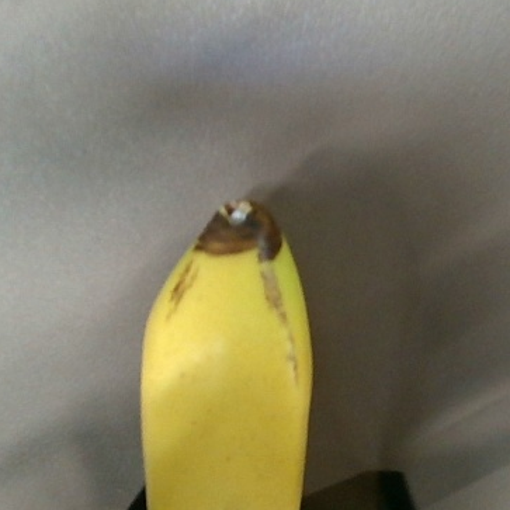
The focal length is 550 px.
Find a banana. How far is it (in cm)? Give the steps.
Pixel: (226, 375)
Opposite edges: (142, 438), (308, 411)
Size in the image = √((308 − 142)² + (438 − 411)²) = 168 px
True size ≈ 3.3 cm
Distance from the camera = focal length × true size ÷ size in the image = 550 × 3.3 ÷ 168 = 10.8 cm
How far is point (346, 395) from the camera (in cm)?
14.1
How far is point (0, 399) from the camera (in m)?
0.14
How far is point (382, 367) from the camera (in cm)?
13.8
